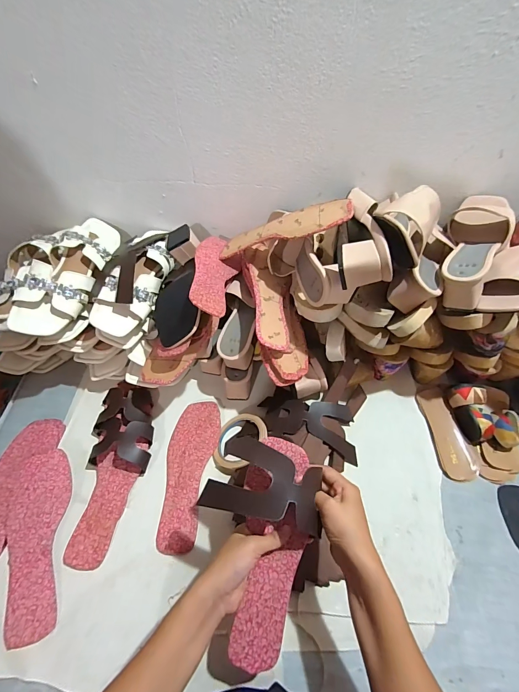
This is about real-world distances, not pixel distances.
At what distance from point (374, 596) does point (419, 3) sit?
66.6 centimetres

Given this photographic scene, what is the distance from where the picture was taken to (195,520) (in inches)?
20.29

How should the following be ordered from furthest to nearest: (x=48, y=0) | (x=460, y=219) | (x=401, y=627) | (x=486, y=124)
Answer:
(x=460, y=219) > (x=486, y=124) > (x=48, y=0) > (x=401, y=627)

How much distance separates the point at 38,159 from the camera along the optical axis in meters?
0.58

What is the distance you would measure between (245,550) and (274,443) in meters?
0.12

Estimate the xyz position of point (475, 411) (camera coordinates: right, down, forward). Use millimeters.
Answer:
(379, 115, 584)

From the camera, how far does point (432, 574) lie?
47.8 cm

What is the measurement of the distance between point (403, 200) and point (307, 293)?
0.593 ft

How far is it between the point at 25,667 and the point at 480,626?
59.5cm

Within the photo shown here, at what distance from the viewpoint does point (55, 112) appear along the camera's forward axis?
508 millimetres

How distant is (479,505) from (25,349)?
0.82 m

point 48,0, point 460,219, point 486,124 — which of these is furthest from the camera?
point 460,219

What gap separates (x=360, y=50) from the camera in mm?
437

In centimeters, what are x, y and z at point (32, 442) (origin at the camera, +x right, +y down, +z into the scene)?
(-38.4, 16.3, 56.2)

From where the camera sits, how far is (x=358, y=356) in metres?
0.65

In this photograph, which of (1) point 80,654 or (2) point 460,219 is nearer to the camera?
(1) point 80,654

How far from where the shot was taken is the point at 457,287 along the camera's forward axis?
0.47 m

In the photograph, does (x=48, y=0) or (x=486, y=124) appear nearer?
(x=48, y=0)

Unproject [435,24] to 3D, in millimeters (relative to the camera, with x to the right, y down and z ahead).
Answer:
(218, -400, 413)

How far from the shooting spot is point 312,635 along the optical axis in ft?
1.44

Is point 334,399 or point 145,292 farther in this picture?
point 334,399

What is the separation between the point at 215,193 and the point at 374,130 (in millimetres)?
278

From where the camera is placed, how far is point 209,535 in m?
0.51
